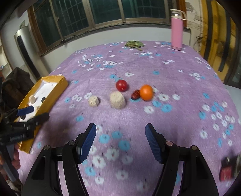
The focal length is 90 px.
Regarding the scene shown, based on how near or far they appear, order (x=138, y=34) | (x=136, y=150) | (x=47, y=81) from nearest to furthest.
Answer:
(x=136, y=150), (x=47, y=81), (x=138, y=34)

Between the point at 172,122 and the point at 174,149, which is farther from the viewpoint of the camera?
the point at 172,122

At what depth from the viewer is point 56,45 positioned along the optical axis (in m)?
1.17

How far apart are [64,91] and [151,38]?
47.33 inches

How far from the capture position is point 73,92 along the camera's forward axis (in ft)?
0.90

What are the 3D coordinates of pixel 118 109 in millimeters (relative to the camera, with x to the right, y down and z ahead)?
(-3, 19, 204)

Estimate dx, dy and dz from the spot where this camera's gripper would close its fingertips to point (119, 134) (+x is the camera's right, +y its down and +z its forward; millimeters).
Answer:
(-2, 28, 37)

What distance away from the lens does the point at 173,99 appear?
0.19m

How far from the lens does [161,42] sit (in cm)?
47.3

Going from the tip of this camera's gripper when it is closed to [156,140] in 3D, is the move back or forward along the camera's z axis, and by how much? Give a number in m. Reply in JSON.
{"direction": "back", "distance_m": 0.052}

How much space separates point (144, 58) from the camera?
0.34 meters

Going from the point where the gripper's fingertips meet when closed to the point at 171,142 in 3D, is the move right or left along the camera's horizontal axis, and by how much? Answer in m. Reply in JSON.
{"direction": "right", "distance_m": 0.048}

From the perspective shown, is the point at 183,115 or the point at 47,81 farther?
the point at 47,81

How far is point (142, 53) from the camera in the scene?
1.240ft

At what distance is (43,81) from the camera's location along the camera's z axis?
0.36 metres

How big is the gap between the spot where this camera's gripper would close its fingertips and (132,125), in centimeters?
5.3

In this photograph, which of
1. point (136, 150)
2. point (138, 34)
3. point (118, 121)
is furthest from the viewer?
point (138, 34)

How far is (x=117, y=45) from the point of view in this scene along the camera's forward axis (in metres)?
0.51

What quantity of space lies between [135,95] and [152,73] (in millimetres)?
118

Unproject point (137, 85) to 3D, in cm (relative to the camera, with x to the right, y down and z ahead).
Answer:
(4.8, -4.0, 24.3)

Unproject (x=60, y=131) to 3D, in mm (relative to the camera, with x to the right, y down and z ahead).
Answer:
(-148, 78, 187)

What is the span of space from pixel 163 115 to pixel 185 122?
5.3cm

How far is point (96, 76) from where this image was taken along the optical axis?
30.7 cm

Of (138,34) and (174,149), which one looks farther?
(138,34)

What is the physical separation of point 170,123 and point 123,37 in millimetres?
1244

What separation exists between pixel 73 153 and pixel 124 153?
102 mm

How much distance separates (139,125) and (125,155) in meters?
0.06
